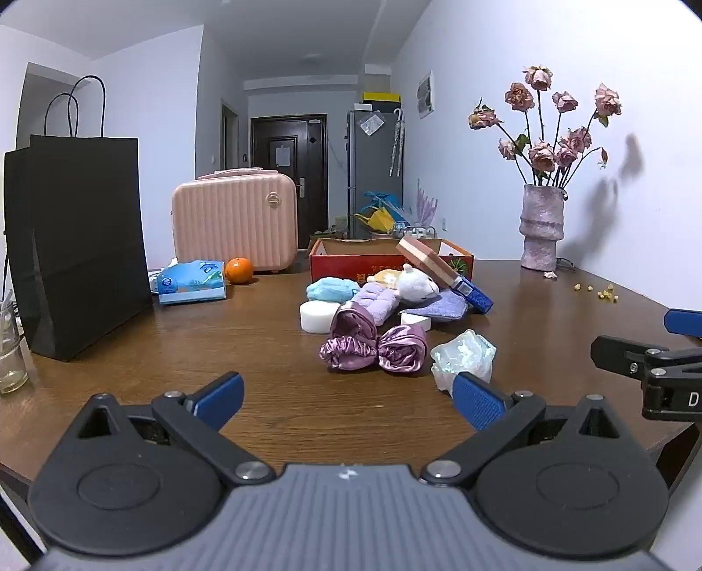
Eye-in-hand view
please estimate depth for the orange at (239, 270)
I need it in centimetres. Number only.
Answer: 68.2
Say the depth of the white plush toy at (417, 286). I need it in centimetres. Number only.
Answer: 45.9
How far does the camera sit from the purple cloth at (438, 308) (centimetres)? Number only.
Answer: 44.9
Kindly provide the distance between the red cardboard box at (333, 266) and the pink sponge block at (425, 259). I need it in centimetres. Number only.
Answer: 21.5
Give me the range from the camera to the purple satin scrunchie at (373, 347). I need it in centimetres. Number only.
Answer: 36.0
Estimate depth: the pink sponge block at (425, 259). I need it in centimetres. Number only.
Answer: 46.8
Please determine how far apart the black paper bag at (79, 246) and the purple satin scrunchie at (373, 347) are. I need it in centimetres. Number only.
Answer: 44.9
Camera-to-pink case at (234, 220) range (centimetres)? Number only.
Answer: 71.9
